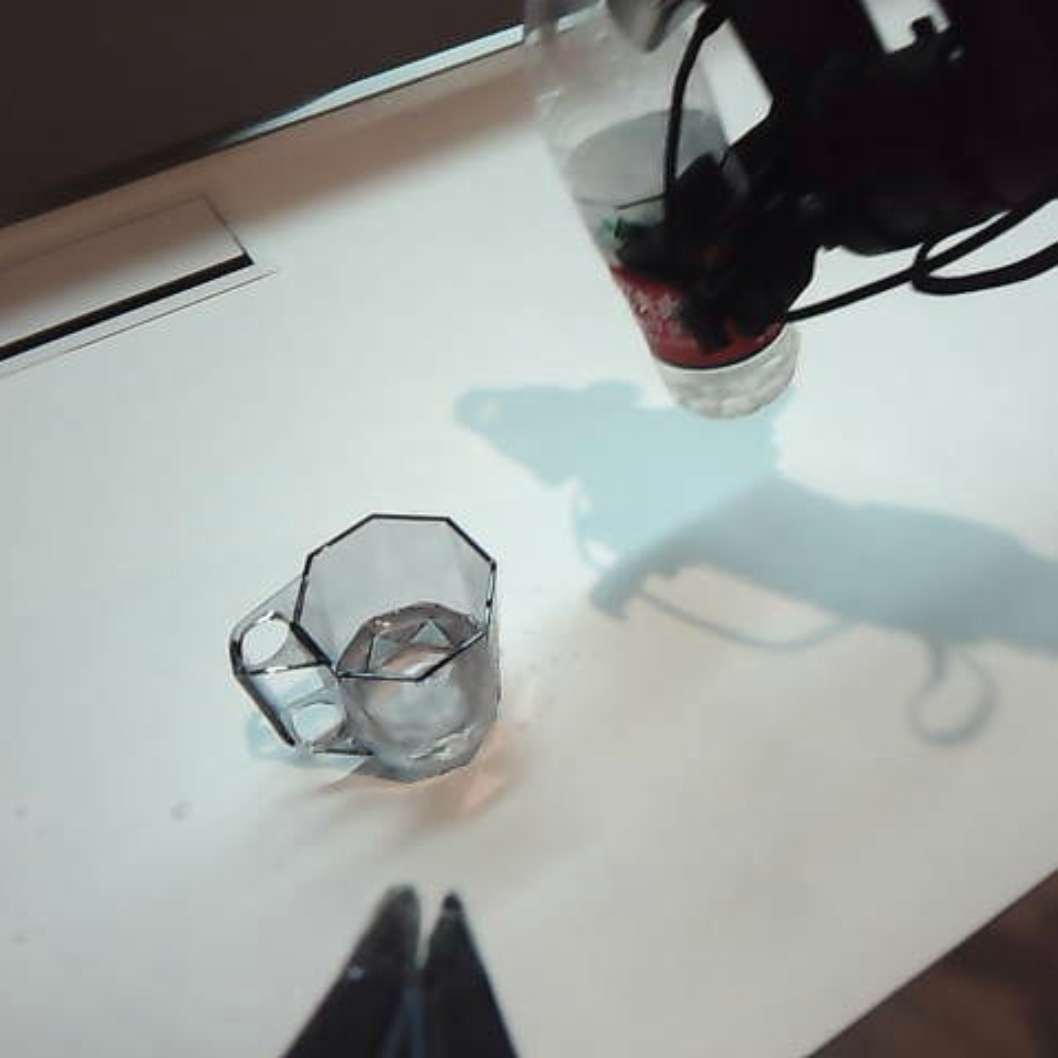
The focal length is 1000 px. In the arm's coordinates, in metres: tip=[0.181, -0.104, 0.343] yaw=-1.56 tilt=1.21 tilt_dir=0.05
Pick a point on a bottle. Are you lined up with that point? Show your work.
Bottle: at (621, 166)
Spot straight below the gripper: below the image
Offset right in the image: about 0.031 m
Offset up in the image: about 0.296 m
Image right, in the arm's axes = (cos(yaw), sin(yaw)) = (cos(-1.56), sin(-1.56)) = (0.011, -1.000)
Image up, in the arm's axes = (-sin(yaw), cos(yaw)) = (1.000, 0.011)
Move = offset right * image right + offset up * image up = 0.031 * (0.011, -1.000) + 0.296 * (1.000, 0.011) = (0.296, -0.028) m
Target = tip + move = (0.181, -0.104) + (0.296, -0.028) = (0.477, -0.132) m
Distance to move = sqrt(0.296^2 + (-0.028)^2) = 0.297 m
Lined up (within 0.02 m)? 0.297 >= 0.02, so no
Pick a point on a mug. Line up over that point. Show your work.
Mug: at (378, 648)
Spot straight below the gripper: below the image
Offset right in the image: about -0.088 m
Offset up in the image: about 0.232 m
Image right, in the arm's axes = (cos(yaw), sin(yaw)) = (cos(-1.56), sin(-1.56)) = (0.011, -1.000)
Image up, in the arm's axes = (-sin(yaw), cos(yaw)) = (1.000, 0.011)
Move = offset right * image right + offset up * image up = -0.088 * (0.011, -1.000) + 0.232 * (1.000, 0.011) = (0.231, 0.091) m
Target = tip + move = (0.181, -0.104) + (0.231, 0.091) = (0.412, -0.013) m
Distance to move = sqrt(0.231^2 + 0.091^2) = 0.248 m
Lined up before the move (within 0.02 m)? 0.248 >= 0.02, so no
